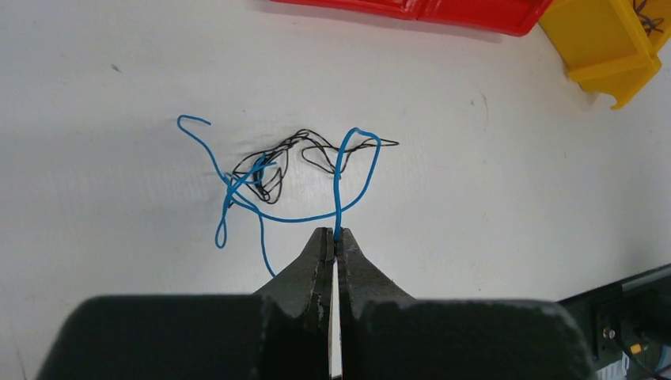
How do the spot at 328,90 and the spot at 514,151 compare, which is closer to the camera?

The spot at 328,90

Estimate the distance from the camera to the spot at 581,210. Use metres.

About 0.400 meters

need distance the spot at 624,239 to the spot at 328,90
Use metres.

About 0.431 meters

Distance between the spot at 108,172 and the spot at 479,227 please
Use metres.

About 0.334 meters

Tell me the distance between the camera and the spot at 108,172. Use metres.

About 0.241 meters

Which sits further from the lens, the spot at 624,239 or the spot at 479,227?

The spot at 624,239

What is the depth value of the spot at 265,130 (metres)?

About 0.275 meters

